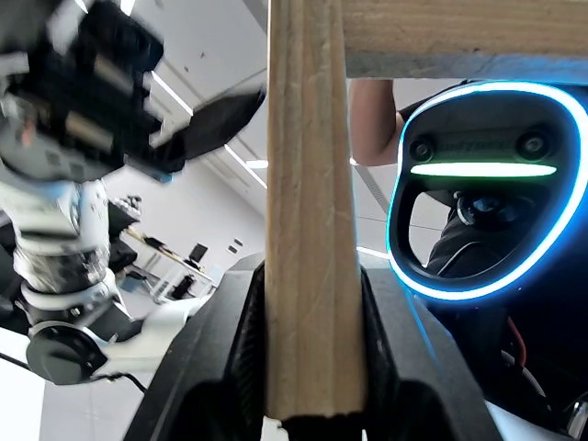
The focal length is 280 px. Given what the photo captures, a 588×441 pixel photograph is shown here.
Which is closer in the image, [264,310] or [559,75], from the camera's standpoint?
[264,310]

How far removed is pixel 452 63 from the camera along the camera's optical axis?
0.095 m

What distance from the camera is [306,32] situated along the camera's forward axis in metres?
0.086

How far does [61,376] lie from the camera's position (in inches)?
11.35

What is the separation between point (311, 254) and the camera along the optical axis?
0.071m

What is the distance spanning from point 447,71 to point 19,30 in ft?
0.629

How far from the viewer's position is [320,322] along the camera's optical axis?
6.7cm

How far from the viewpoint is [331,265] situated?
0.229 feet

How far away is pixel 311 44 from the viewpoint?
8.6 cm

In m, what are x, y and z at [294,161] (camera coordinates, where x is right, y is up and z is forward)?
(-0.002, 0.021, 0.076)

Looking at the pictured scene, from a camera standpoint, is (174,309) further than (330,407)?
Yes

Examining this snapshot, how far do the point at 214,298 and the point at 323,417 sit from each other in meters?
0.037

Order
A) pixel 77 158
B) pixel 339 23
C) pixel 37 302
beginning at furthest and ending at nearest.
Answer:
pixel 37 302, pixel 77 158, pixel 339 23

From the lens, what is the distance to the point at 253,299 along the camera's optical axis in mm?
66

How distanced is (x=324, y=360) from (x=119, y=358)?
33.3 centimetres

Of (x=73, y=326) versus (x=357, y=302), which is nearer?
(x=357, y=302)

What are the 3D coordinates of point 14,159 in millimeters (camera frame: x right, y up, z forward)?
(-174, 48, 166)

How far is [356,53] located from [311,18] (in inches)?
0.71

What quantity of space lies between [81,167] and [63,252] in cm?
13.9

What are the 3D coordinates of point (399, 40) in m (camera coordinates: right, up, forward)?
(0.032, 0.065, 0.092)

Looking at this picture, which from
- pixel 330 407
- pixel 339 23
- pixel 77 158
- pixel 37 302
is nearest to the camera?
pixel 330 407

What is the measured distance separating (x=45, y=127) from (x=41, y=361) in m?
0.263

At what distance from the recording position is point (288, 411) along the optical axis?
0.207ft
